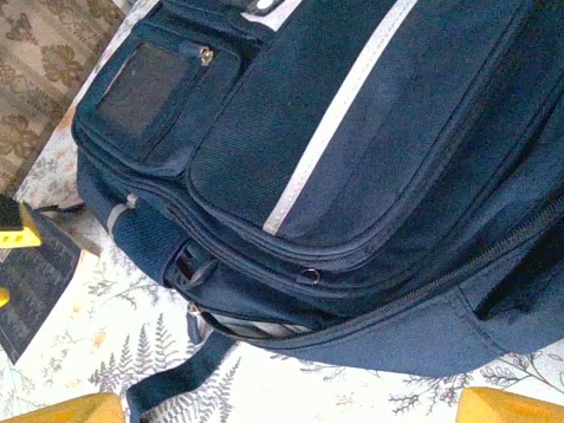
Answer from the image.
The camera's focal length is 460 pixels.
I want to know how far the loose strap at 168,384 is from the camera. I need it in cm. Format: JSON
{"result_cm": 32.8}
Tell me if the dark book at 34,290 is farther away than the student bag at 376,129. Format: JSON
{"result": true}
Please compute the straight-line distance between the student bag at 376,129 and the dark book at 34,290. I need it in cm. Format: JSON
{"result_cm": 41.0}
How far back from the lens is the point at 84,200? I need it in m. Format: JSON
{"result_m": 0.435}
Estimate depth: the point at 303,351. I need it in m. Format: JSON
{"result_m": 0.251}
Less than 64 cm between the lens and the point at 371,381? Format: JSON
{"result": true}
